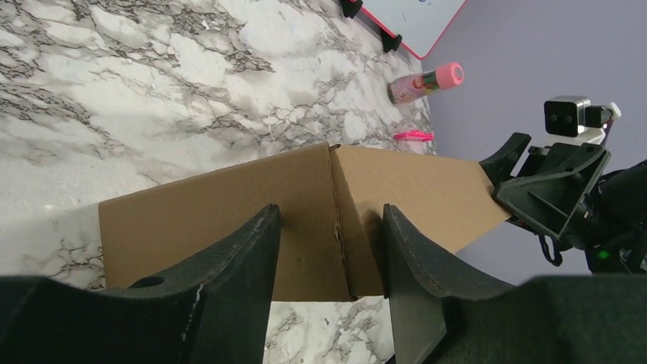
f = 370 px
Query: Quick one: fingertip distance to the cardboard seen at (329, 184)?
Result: Approximately 1.4 centimeters
